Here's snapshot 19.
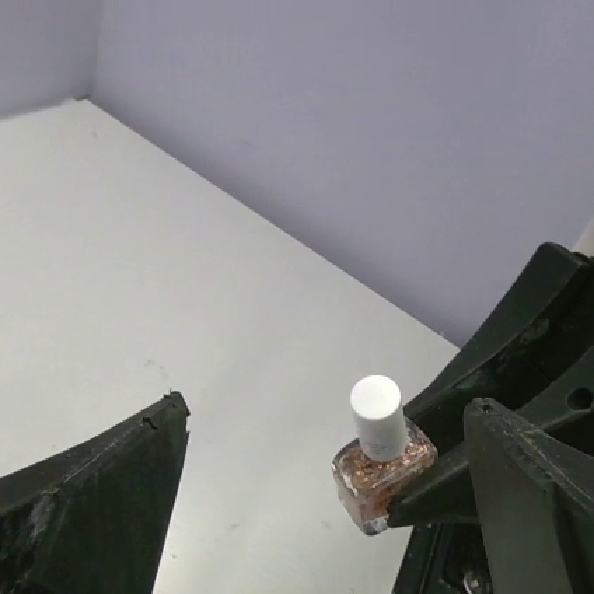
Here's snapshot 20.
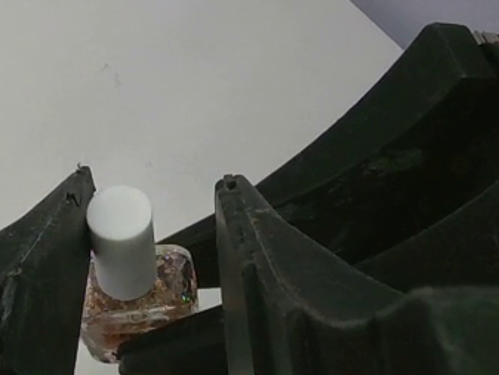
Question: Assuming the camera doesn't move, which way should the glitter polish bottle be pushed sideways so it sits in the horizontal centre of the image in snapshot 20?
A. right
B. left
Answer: A

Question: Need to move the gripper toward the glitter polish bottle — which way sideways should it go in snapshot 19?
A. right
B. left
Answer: A

